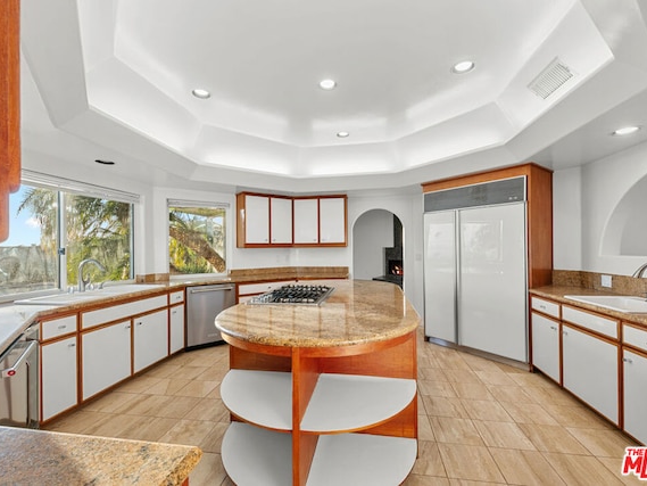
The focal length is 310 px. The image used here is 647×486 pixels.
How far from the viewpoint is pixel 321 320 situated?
172 centimetres

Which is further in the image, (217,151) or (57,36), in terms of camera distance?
(217,151)

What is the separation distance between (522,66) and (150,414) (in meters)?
3.94

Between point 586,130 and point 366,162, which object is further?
point 366,162

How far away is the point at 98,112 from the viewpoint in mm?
2118

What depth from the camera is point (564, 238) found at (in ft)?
11.3

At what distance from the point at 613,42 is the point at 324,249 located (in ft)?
13.1

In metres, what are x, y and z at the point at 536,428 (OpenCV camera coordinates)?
(1.50, 1.31, 2.24)

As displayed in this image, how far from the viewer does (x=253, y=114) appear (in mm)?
3298

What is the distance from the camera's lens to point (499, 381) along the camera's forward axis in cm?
300

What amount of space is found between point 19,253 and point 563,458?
4.31 m

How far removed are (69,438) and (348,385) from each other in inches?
56.8

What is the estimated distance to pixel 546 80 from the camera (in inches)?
91.8

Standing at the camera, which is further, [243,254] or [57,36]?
[243,254]

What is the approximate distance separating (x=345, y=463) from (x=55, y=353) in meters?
2.17

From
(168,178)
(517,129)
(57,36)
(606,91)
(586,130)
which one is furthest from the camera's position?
(168,178)

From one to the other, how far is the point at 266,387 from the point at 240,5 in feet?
7.25

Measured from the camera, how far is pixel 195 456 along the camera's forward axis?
1.94ft

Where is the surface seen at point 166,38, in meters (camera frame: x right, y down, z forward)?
(-1.05, -1.37, 2.02)

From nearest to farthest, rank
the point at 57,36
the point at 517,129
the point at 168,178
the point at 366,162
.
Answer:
1. the point at 57,36
2. the point at 517,129
3. the point at 168,178
4. the point at 366,162

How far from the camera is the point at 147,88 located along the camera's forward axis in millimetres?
2502

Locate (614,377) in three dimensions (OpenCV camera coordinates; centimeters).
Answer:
(197, 91, 217)

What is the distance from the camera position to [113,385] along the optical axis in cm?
268
